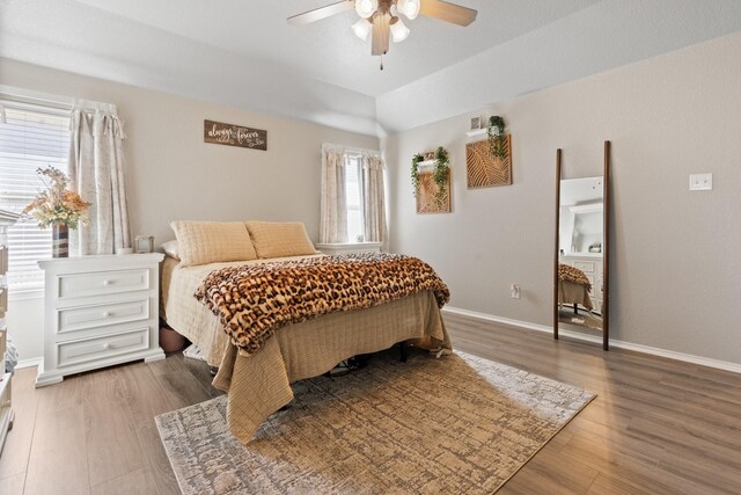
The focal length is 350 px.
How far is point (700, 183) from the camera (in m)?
2.588
